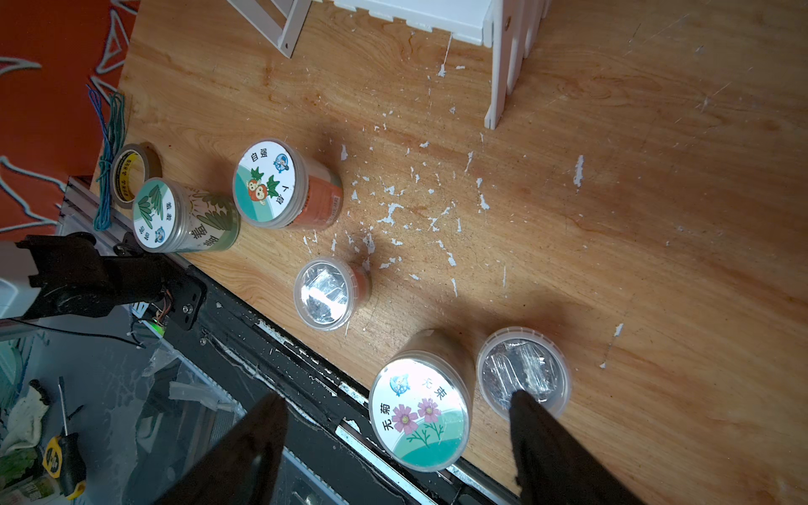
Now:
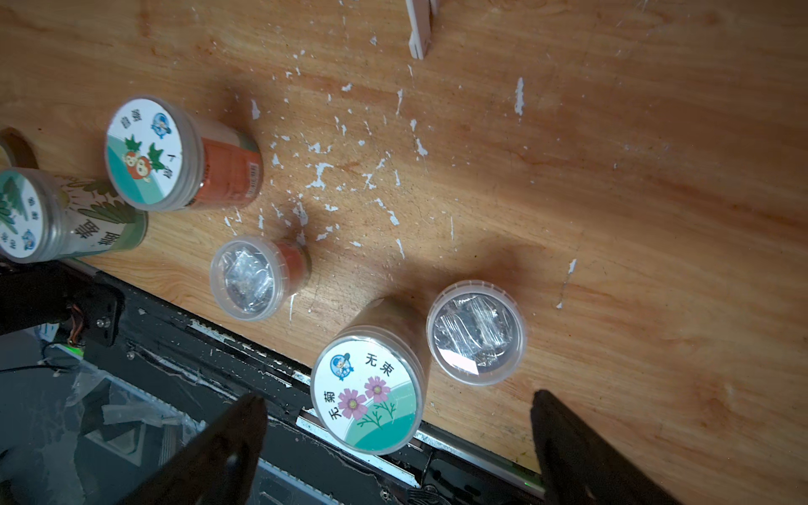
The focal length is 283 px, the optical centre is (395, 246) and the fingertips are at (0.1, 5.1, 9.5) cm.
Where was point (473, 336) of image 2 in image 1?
[520, 378]
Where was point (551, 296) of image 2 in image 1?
[595, 355]
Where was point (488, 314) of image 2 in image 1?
[536, 361]
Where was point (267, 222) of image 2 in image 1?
[339, 246]
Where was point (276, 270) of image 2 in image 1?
[350, 290]
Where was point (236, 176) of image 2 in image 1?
[324, 206]
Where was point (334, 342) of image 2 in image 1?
[395, 361]
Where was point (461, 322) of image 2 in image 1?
[509, 364]
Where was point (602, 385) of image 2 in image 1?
[642, 453]
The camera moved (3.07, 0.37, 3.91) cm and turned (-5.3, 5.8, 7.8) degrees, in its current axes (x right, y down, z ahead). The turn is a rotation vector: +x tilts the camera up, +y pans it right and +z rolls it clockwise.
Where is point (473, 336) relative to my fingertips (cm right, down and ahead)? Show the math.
Same point in image 1: (520, 378)
Lens distortion: small
Without the rotation = (520, 378) rotated by (5.3, -5.8, -7.8) degrees = (497, 328)
Shift in x = 497 - 473 = 24 px
Pixels from centre = 497 - 395 = 102 px
Depth = (focal length * move right - pixels from centre * move ahead) / shift = (283 * 3.07 - 102 * 3.91) / 24 = (868.81 - 398.82) / 24 = 469.99 / 24 = 19.6 cm
Right of the camera ~ 5.4 cm
Down from the camera ~ 5.8 cm
Offset = (right, down, depth) - fingertips = (5.4, 5.8, 19.6) - (0.1, 5.1, 9.5) = (5.3, 0.7, 10.1) cm
Between the fingers? no
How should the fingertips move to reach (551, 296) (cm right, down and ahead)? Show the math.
Same point in image 1: (595, 355)
Lens distortion: small
Without the rotation = (595, 355) rotated by (5.3, -5.8, -7.8) degrees = (560, 297)
Shift in x = 560 - 551 = 9 px, too small to triangulate
Depth ~ 24.6 cm
Right of the camera ~ 13.6 cm
Down from the camera ~ 4.1 cm
Offset = (right, down, depth) - fingertips = (13.6, 4.1, 24.6) - (0.1, 5.1, 9.5) = (13.5, -1.0, 15.1) cm
Between the fingers? no
